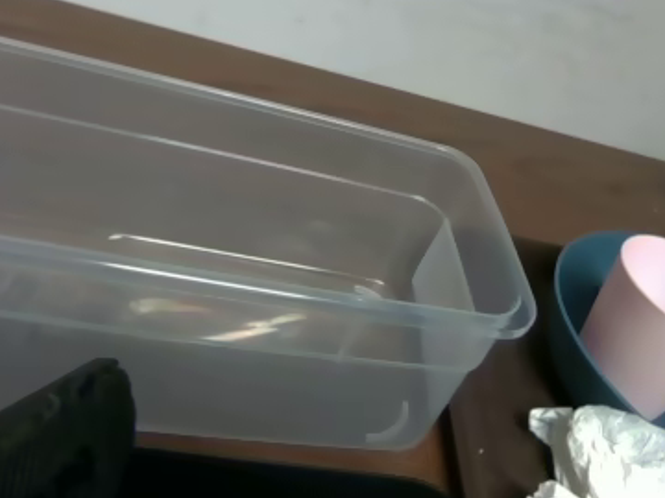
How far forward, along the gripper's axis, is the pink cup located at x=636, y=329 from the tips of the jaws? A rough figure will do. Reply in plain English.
The axial distance from the jaws to the pink cup located at x=636, y=329 is 16 centimetres.
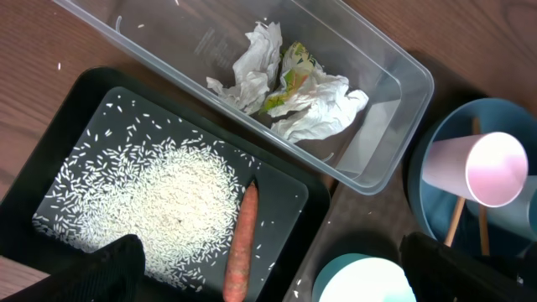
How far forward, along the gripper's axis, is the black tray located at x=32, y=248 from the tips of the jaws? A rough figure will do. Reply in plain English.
The axial distance from the jaws to the black tray located at x=32, y=248 is 12 centimetres.
